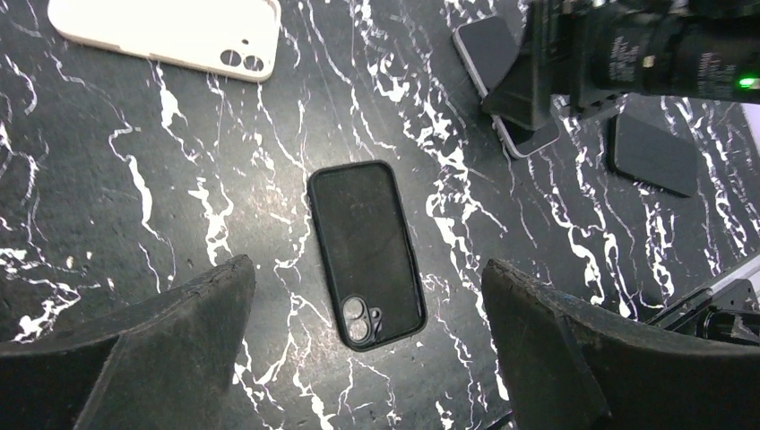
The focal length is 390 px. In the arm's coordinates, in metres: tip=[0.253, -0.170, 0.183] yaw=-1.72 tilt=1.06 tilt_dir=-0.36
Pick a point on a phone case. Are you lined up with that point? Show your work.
Phone case: pixel (210, 36)
Where the gripper would land if lowered straight down: (292, 270)
Offset right in the image ≈ -0.073 m
Offset up in the image ≈ 0.181 m
Image right, in the arm's axes = (cos(yaw), sin(yaw)) = (cos(-1.72), sin(-1.72)) = (-0.149, -0.989)
Image up, in the arm's axes = (-sin(yaw), cos(yaw)) = (0.989, -0.149)
Move = offset right × image right + offset up × image up = -0.073 × (-0.149, -0.989) + 0.181 × (0.989, -0.149) = (0.190, 0.045) m
New position = tip + move = (0.253, -0.170) + (0.190, 0.045) = (0.443, -0.125) m
Length of the move = √(0.190² + 0.045²) = 0.195 m
Lined up (within 0.02 m)? 0.195 ≥ 0.02, so no
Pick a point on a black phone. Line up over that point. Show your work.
Black phone: pixel (484, 40)
Where the gripper would land if lowered straight down: (292, 270)
Offset right in the image ≈ 0.184 m
Offset up in the image ≈ 0.235 m
Image right, in the arm's axes = (cos(yaw), sin(yaw)) = (cos(-1.72), sin(-1.72)) = (-0.149, -0.989)
Image up, in the arm's axes = (-sin(yaw), cos(yaw)) = (0.989, -0.149)
Move = offset right × image right + offset up × image up = 0.184 × (-0.149, -0.989) + 0.235 × (0.989, -0.149) = (0.205, -0.217) m
New position = tip + move = (0.253, -0.170) + (0.205, -0.217) = (0.458, -0.387) m
Length of the move = √(0.205² + (-0.217)²) = 0.299 m
Lined up before moving (within 0.02 m)? 0.299 ≥ 0.02, so no
